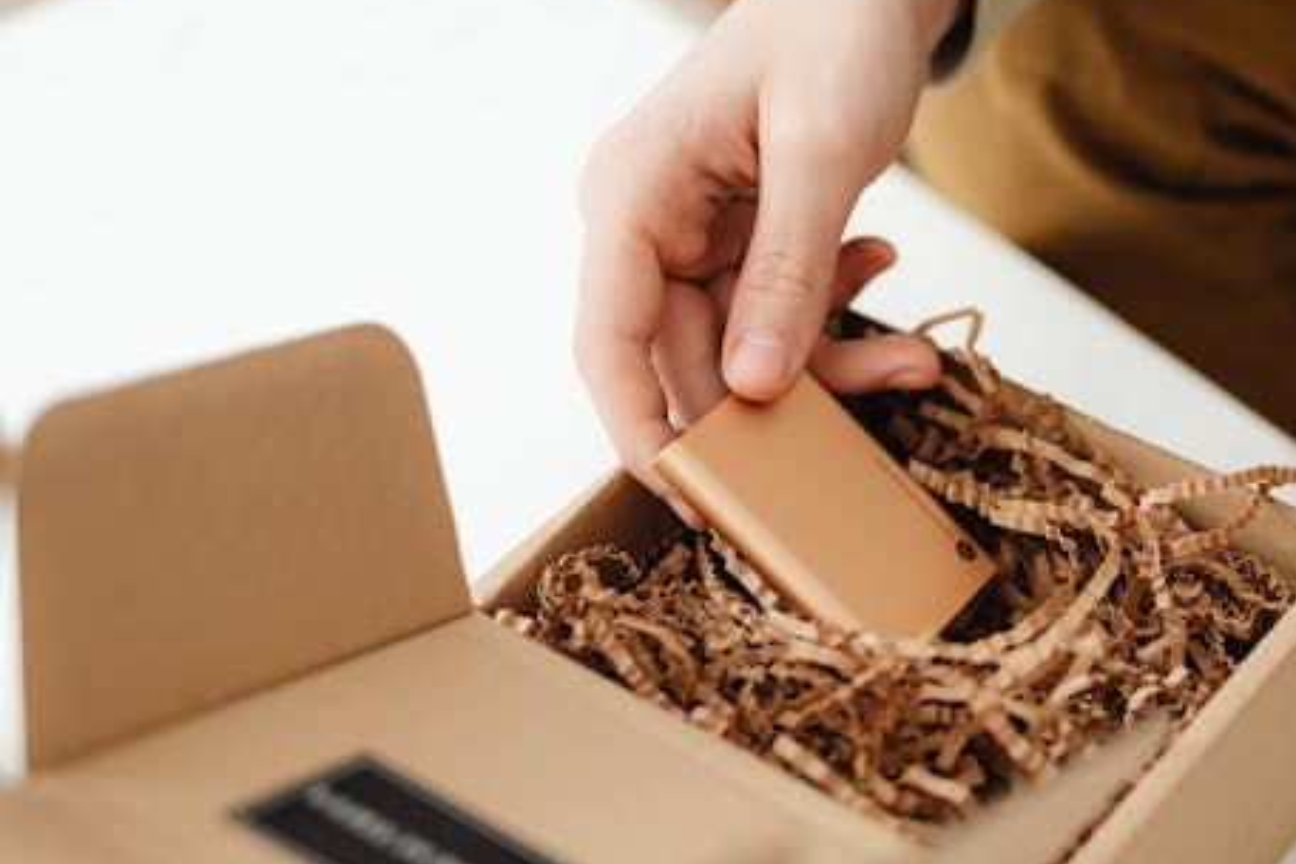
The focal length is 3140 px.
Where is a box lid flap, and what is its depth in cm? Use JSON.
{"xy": [223, 532], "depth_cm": 70.9}
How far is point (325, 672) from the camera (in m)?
0.73
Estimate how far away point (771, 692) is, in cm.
78.8
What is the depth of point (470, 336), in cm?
97.4
